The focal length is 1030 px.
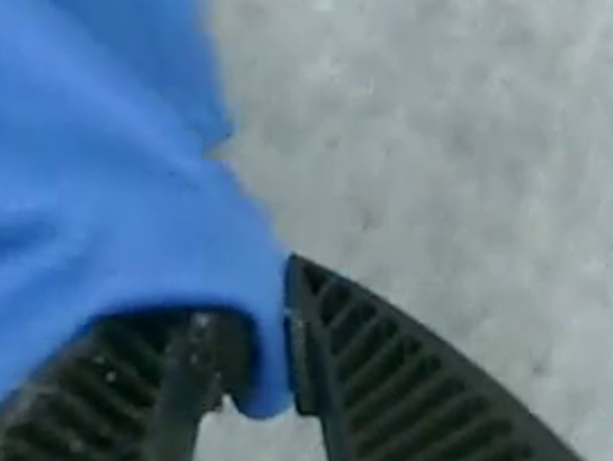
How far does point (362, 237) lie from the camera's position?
0.262 meters

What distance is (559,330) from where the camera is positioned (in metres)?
0.298

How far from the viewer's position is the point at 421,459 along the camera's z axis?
99 millimetres

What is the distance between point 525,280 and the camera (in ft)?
0.951

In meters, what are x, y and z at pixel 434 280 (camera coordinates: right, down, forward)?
(0.034, 0.013, 0.274)

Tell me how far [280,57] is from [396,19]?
0.115 feet

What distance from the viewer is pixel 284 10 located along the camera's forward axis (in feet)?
0.805

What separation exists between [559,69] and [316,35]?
0.263 ft

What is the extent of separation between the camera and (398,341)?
0.115m

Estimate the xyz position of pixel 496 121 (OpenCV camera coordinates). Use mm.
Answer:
(52, -30, 280)

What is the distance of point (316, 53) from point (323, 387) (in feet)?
0.491

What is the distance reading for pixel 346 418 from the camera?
0.347ft

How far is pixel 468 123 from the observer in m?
0.275

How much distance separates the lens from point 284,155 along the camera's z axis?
0.817 feet

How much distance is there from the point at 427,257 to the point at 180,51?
0.296 feet

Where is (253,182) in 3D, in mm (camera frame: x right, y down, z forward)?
(-13, -11, 246)
